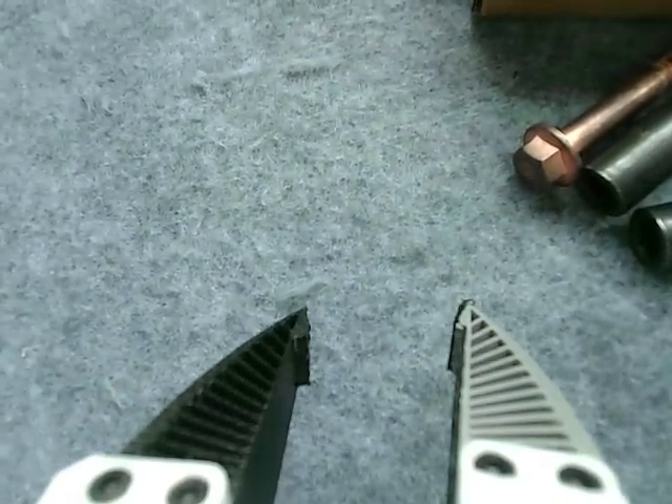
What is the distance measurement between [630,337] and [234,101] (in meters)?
0.146

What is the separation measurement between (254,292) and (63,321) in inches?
2.69

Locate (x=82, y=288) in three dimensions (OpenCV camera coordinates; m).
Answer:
(-0.087, 0.012, 0.164)

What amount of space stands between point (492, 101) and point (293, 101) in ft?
0.216

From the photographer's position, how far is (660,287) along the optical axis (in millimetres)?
136

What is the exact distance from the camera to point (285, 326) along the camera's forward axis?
12.2 centimetres

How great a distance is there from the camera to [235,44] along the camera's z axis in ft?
0.558

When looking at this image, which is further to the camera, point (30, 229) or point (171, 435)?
point (30, 229)

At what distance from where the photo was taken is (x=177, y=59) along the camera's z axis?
17.3 centimetres

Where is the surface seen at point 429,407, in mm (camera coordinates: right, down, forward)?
(28, 46, 141)

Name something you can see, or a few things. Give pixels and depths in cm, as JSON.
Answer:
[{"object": "copper bolt", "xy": [588, 126], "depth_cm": 13.6}]

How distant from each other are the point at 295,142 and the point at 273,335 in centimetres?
7.2

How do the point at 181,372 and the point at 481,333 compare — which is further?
the point at 181,372

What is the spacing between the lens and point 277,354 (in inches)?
4.46

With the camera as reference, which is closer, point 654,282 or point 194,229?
point 654,282

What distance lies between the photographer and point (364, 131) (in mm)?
157

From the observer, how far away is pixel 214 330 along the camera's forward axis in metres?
0.154

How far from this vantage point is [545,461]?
0.075m
